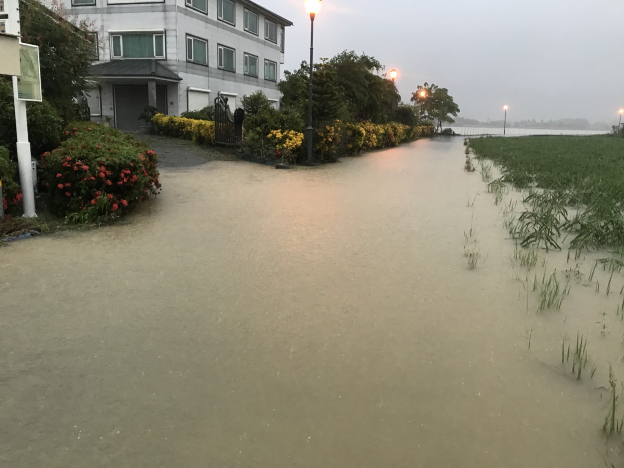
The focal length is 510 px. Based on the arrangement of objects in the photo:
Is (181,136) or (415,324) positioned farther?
(181,136)

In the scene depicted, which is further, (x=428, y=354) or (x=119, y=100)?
(x=119, y=100)

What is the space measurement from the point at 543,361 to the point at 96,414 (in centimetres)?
278

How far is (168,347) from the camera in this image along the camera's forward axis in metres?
3.53

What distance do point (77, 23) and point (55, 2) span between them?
720 inches

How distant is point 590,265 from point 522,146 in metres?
25.0

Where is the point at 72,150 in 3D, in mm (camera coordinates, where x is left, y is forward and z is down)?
(3367, 7205, -1171)

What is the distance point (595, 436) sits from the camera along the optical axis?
8.66ft

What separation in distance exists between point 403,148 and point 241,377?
26.8 m

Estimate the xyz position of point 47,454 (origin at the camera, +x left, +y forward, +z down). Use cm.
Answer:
(126, 246, 105)

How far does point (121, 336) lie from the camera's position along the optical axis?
12.1 feet

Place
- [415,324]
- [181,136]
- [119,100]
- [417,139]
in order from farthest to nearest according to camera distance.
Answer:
1. [417,139]
2. [119,100]
3. [181,136]
4. [415,324]

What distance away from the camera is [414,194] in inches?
427

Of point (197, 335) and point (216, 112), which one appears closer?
point (197, 335)

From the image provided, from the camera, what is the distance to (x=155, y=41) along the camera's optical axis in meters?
29.6

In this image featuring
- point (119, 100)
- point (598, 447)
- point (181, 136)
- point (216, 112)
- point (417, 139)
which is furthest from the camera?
point (417, 139)

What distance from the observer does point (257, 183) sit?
445 inches

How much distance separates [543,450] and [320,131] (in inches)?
582

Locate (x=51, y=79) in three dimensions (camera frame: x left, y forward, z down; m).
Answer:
(4.72, 9.31, -2.80)

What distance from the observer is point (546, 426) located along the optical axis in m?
2.72

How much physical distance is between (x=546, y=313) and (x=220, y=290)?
2802 mm

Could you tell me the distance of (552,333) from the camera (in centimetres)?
388

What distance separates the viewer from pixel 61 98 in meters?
9.63
